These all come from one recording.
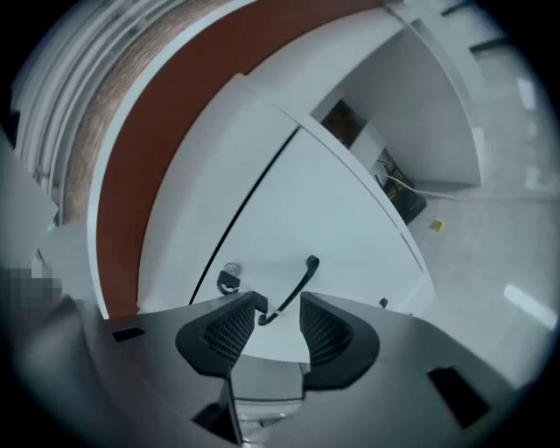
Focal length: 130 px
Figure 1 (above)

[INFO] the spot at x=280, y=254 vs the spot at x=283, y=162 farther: the spot at x=280, y=254
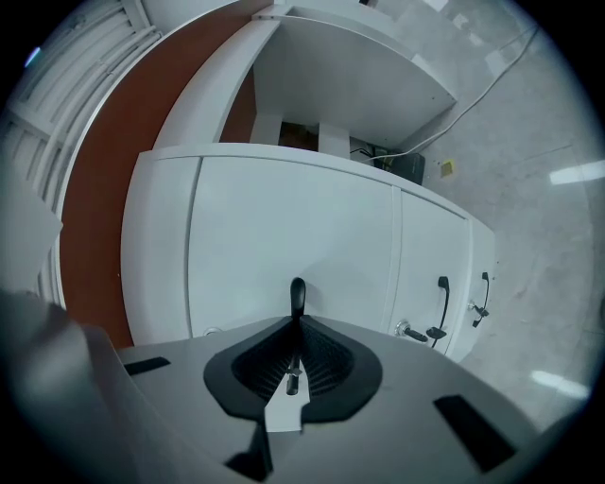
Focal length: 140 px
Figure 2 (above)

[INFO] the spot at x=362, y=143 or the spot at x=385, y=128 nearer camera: the spot at x=385, y=128
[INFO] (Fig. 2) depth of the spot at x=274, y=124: 0.505 m
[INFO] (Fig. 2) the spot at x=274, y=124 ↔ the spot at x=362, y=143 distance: 0.447 m
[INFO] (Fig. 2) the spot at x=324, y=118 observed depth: 0.498 m
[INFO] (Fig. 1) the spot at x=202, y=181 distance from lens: 0.094 m
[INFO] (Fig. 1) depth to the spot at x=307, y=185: 0.114 m
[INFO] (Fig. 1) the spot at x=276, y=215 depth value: 0.117 m
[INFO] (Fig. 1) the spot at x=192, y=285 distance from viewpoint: 0.119 m
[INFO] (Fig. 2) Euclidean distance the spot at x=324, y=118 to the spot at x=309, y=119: 0.067 m
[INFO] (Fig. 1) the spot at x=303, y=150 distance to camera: 0.103 m
